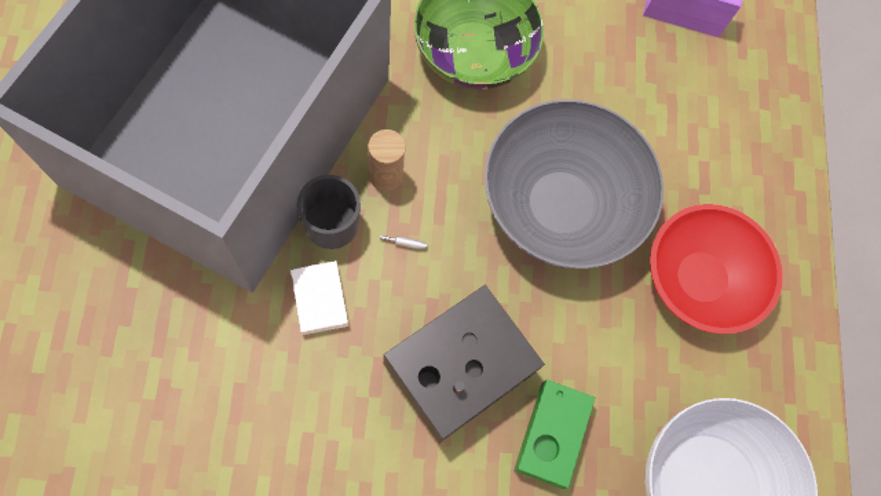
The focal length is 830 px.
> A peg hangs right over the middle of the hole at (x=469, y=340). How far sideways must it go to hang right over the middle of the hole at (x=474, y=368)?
0.9 inches
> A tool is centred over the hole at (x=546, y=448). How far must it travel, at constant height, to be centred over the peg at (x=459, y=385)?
3.2 inches
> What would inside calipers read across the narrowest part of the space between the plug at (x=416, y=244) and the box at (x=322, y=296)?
1.7 inches
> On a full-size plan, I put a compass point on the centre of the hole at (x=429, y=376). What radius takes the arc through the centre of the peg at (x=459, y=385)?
0.9 inches
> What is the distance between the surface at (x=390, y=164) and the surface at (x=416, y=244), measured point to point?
2.9 inches
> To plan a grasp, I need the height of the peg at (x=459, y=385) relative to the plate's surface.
0.6 inches
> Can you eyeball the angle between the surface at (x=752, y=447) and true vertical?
39 degrees
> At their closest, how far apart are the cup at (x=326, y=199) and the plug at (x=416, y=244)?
0.8 inches
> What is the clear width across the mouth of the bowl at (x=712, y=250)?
4.0 inches
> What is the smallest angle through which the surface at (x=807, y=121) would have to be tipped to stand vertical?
90 degrees
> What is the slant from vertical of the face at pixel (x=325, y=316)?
90 degrees
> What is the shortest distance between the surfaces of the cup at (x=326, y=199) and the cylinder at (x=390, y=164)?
1.0 inches
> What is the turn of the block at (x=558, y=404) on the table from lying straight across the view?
70 degrees
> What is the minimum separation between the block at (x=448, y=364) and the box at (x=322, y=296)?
1.6 inches
